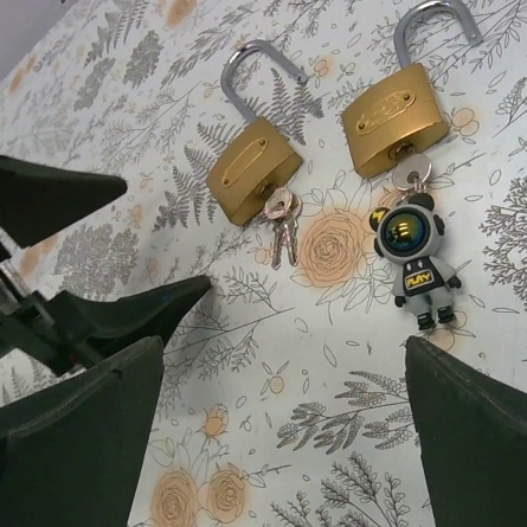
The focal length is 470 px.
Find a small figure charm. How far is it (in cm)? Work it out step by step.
Position in the image: (409, 230)
Opposite edges: (397, 204), (441, 322)
Size in the image = √((441 - 397)² + (322 - 204)²) = 126 px
Actual size ≈ 5.4 cm
Distance from the camera = focal length · actual size / size in the image = 470 · 5.4 / 126 = 20.1 cm
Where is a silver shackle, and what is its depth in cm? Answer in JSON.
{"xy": [254, 46], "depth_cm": 33.0}
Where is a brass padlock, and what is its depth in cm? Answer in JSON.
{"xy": [396, 119], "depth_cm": 22.2}
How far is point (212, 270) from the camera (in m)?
0.298
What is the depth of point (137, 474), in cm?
12.7
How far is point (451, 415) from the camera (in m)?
0.109
